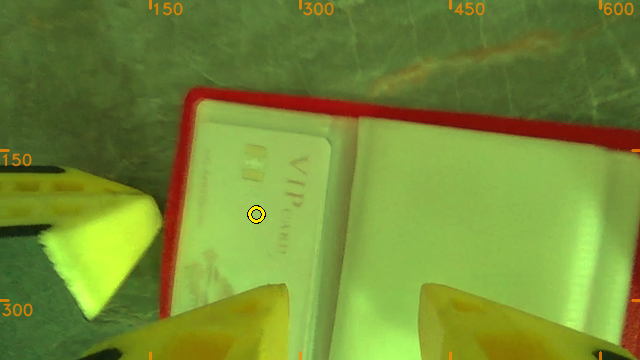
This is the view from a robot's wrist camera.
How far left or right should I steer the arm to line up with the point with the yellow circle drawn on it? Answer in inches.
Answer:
Approximately 1.3 inches to the left.
